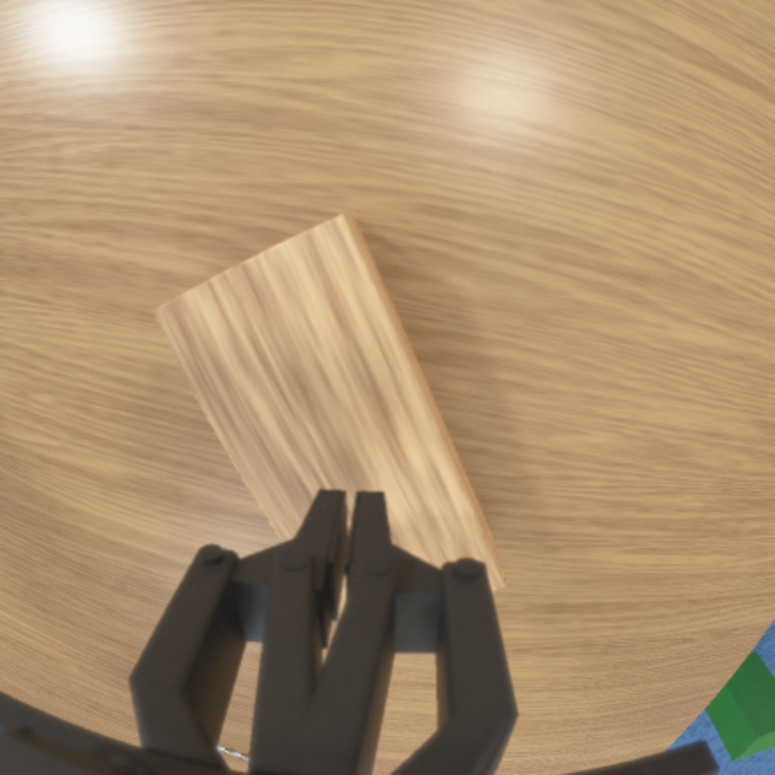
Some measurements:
In image terms, is the spot at pixel (68, 424) left of the end effector? yes
Up or down from the gripper's aim in the wrist cam: how far to the block (centimetres)? Positive means up. 2.4
Seen from my wrist camera, is the spot at pixel (247, 651) above or below my line, and how far (centimetres)? Positive means up. -11.5
Is the spot at pixel (247, 651) to your left, gripper-wise? yes
How much more forward travel do the fingers need to be level with the block (centimetres)? 1.9
What's the left-right separation from the fingertips to the block (centimetres)? Positive means right. -0.8
